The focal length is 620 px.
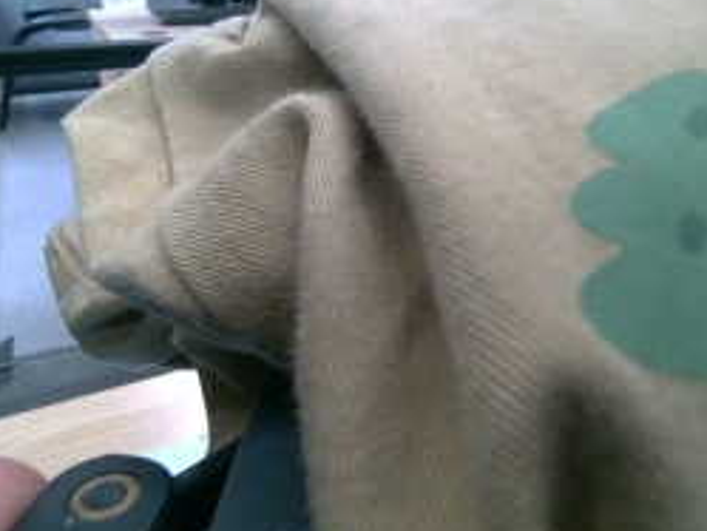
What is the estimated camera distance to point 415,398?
0.063 m

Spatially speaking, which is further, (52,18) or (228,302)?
(52,18)

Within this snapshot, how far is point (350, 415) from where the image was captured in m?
0.063

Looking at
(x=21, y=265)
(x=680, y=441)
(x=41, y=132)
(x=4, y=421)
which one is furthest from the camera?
(x=41, y=132)

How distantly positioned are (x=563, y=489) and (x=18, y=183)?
9.536 ft

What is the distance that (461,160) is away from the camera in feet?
0.198

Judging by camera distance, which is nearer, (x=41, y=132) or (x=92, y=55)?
(x=92, y=55)

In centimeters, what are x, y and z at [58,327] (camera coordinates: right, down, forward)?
(-80.6, 17.1, 169.6)

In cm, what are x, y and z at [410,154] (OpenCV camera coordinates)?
(0.6, -1.1, 6.1)

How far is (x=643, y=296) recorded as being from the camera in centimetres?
5.6

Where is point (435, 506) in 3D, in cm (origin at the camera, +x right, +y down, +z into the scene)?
(0.8, 2.4, 6.0)

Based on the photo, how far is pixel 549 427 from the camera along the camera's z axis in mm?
55

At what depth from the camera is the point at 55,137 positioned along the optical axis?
10.086ft

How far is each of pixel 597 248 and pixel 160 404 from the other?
461 millimetres

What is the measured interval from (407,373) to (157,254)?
3.8cm

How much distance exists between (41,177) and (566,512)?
2.935 m

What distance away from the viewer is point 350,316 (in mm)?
64

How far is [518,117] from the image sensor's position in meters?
0.064

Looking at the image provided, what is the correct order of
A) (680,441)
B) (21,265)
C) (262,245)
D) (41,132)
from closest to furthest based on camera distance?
1. (680,441)
2. (262,245)
3. (21,265)
4. (41,132)

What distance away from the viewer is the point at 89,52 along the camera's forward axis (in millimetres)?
1192

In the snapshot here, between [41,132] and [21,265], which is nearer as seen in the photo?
[21,265]

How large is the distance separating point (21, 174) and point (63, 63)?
1.738m

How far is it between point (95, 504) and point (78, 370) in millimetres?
1602
